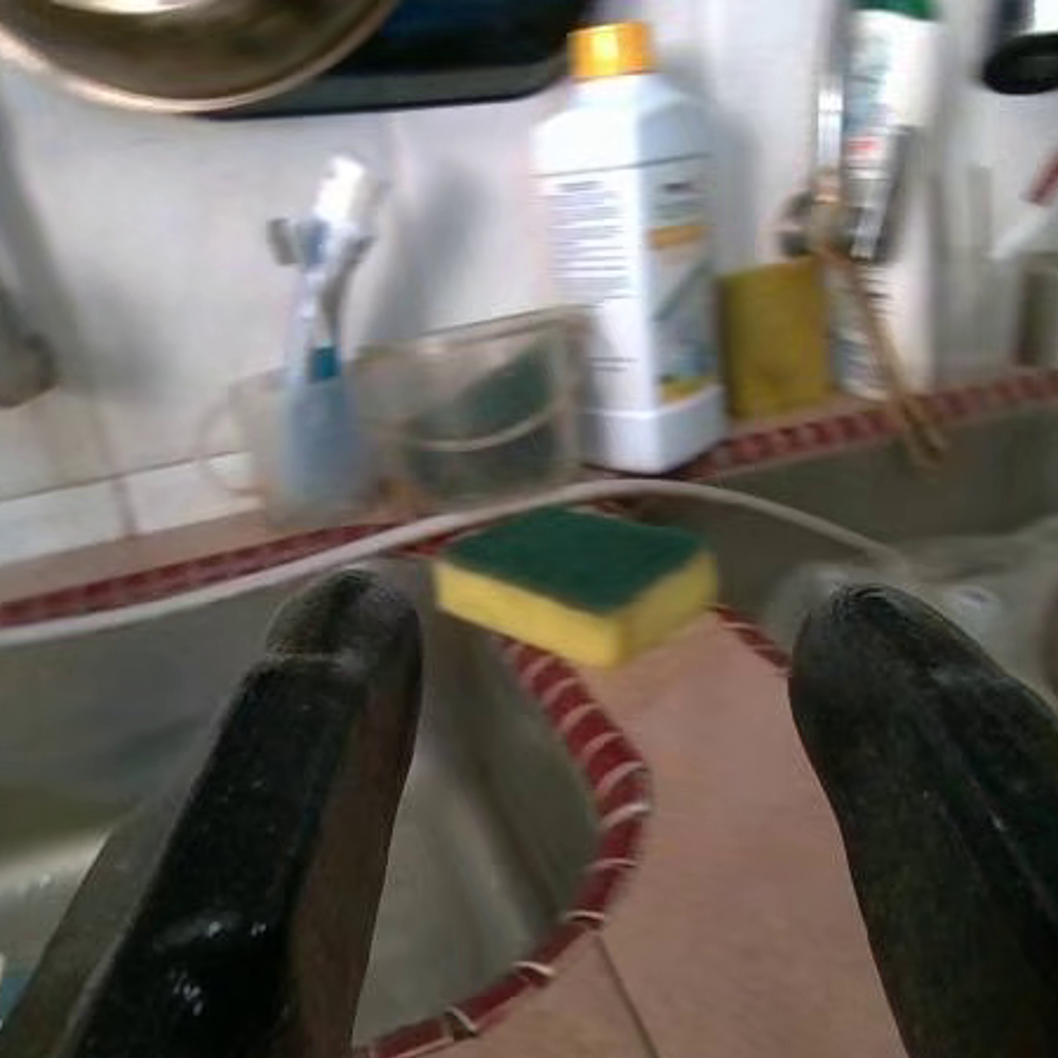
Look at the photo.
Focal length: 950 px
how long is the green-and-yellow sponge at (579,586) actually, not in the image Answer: about 11.1 centimetres
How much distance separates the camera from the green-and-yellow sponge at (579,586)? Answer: about 36.0 centimetres
